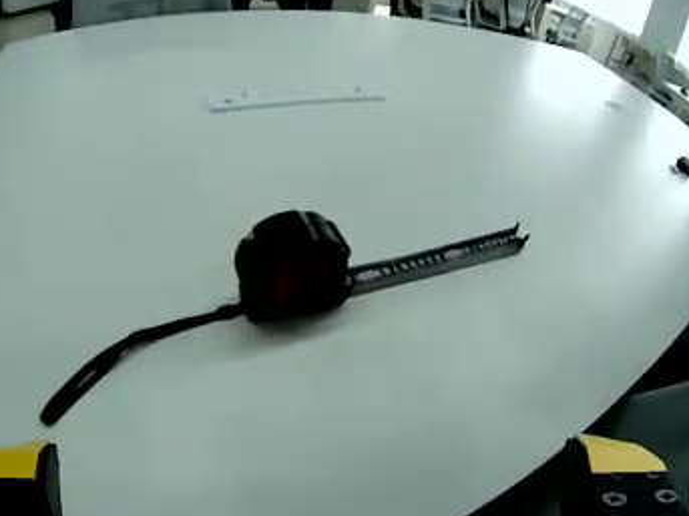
> Check whether the distance from the camera to the point at <467, 466> exceeds 20 centimetres. True or false?
True
> More than 90 centimetres between the camera and the point at <615, 284>? True or false?
False
> How far does the point at <242, 83> lie from the point of view of this shot? In cm, please. Round it. Write numbers in words.
Sixty-four centimetres
> Need depth of the point at <159, 280> from the camera. In cm, please. Round it. Write numbers in words.
Thirty-four centimetres
> Distance of the point at <531, 312> from the lens? In cm, please. Round it. Write numbers in words.
Thirty-nine centimetres
> What's the camera-distance offset of the point at <507, 71> beyond the point at <17, 57>? In cm, please. Round it. Write numbers in words.
Thirty-four centimetres
